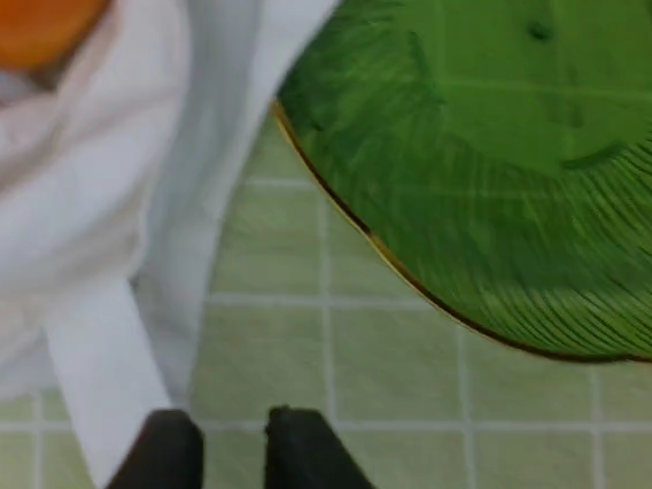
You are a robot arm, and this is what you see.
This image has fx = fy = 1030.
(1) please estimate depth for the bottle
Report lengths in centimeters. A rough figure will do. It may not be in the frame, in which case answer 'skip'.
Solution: skip
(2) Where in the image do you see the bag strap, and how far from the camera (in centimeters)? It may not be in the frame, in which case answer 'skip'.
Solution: <98, 378>, 24 cm
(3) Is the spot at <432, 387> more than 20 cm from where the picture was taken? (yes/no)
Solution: yes
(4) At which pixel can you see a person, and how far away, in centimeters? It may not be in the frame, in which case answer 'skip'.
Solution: skip
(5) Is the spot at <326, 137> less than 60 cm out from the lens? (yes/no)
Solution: yes
